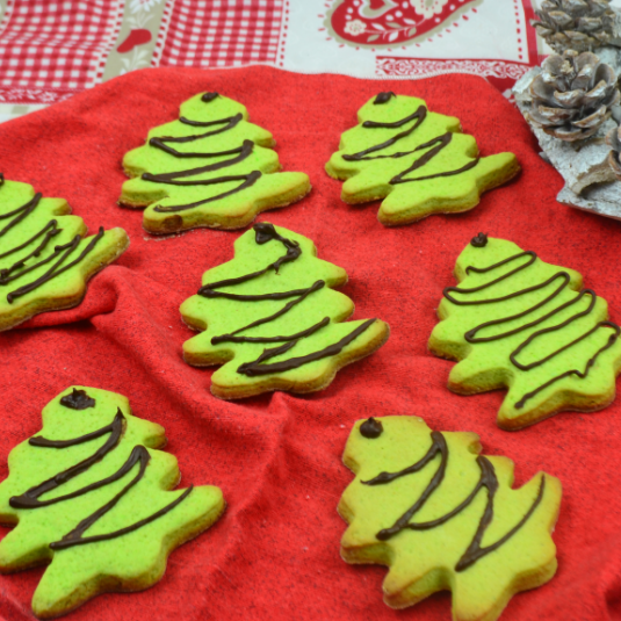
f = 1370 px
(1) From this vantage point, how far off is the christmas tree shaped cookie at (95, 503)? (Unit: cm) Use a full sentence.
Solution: The christmas tree shaped cookie at (95, 503) lies at roughly 47 centimeters from the camera.
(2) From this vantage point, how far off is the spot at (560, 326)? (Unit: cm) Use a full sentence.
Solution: The spot at (560, 326) lies at roughly 51 centimeters from the camera.
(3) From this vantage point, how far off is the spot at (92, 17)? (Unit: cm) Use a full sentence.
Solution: The spot at (92, 17) lies at roughly 74 centimeters from the camera.
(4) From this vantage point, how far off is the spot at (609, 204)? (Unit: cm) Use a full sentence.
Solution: The spot at (609, 204) lies at roughly 54 centimeters from the camera.
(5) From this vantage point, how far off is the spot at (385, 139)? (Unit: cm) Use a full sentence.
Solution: The spot at (385, 139) lies at roughly 61 centimeters from the camera.
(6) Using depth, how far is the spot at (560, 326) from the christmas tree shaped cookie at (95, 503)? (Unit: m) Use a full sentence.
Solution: Going straight from the spot at (560, 326) to the christmas tree shaped cookie at (95, 503) covers 0.18 meters.
